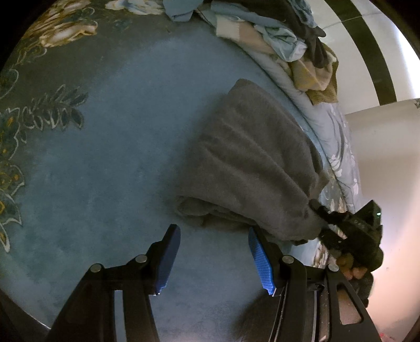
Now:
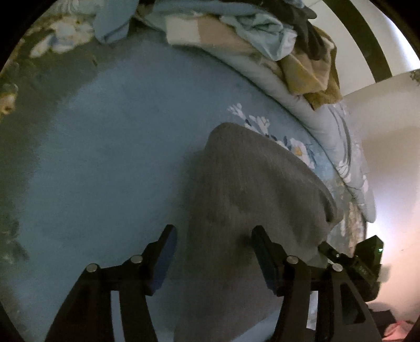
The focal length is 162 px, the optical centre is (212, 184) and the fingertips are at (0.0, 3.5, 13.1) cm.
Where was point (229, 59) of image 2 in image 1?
[254, 54]
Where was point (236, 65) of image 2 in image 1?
[258, 60]
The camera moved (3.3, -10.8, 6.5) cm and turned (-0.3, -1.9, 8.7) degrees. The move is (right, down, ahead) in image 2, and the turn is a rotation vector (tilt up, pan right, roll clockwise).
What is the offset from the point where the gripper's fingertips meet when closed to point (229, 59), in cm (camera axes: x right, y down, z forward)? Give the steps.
Same point in image 1: (254, 54)
Lens distortion: too large to triangulate
Depth by eye: about 21.5 cm
Right of the camera: about 2.9 cm
Down from the camera: about -21.5 cm
Offset = (right, down, depth) - fingertips = (2.9, -21.5, 21.5) - (0.0, 3.5, 13.1) = (2.9, -25.0, 8.4) cm
Is that point where the fingertips would close? no
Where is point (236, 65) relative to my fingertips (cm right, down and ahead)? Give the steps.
Same point in image 1: (258, 60)
Lens distortion: too large to triangulate
Depth by eye: about 22.5 cm
Right of the camera: about 4.3 cm
Down from the camera: about -20.9 cm
Offset = (right, down, depth) - fingertips = (4.3, -20.9, 22.5) - (0.0, 3.5, 13.1) = (4.3, -24.4, 9.4) cm
Is that point where the fingertips would close? no
